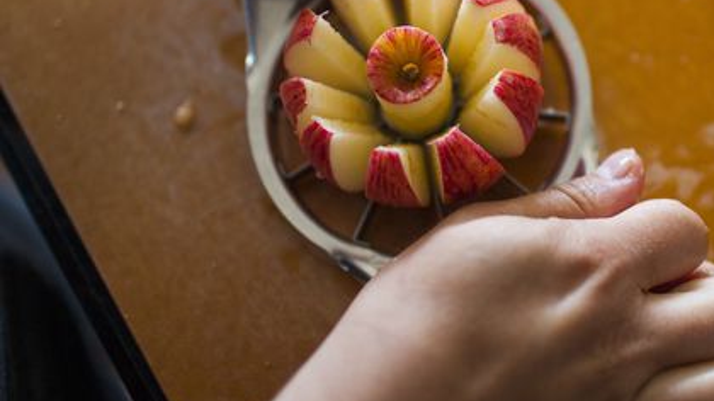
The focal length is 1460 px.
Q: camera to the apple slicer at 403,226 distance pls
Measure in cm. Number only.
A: 45.1
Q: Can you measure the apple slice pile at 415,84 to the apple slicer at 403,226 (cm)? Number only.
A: 5.3
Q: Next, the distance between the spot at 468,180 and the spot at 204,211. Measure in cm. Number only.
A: 9.1
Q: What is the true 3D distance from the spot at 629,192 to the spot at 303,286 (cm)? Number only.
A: 10.6
